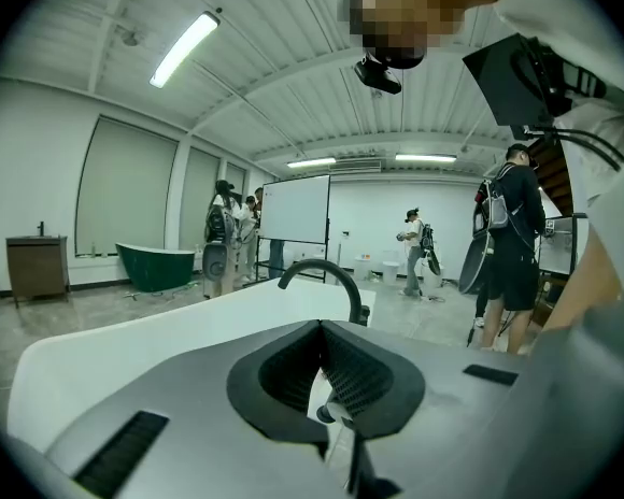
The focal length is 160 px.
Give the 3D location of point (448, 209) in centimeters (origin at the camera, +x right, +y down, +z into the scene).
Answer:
(458.5, -133.5, 436.3)

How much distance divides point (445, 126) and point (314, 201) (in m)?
4.10

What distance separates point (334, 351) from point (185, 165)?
5504mm

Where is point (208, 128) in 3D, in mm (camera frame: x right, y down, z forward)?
(-2967, -3362, 3467)

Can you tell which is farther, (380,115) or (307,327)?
(380,115)

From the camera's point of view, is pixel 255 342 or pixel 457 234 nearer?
pixel 255 342

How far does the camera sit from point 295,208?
3145mm

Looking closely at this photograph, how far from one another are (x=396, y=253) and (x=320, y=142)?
4.35m

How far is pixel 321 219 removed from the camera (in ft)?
9.47

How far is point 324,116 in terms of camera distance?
3.44 metres

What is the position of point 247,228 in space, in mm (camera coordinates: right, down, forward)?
(-1496, -483, 3642)

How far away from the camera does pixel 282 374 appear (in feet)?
0.23

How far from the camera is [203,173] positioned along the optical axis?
13.621 ft

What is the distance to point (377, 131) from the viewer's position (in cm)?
373.5

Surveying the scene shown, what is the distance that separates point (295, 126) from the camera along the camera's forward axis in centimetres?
383.9

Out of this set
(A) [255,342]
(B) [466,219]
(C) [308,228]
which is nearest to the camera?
(A) [255,342]

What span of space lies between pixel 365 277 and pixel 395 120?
4678 millimetres

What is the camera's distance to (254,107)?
2864mm

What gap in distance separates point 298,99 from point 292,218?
2791 mm

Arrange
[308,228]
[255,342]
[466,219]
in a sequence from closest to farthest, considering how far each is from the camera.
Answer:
[255,342] → [308,228] → [466,219]

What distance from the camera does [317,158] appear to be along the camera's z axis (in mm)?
4990

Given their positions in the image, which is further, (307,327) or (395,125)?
(395,125)

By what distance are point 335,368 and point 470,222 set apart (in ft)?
22.02
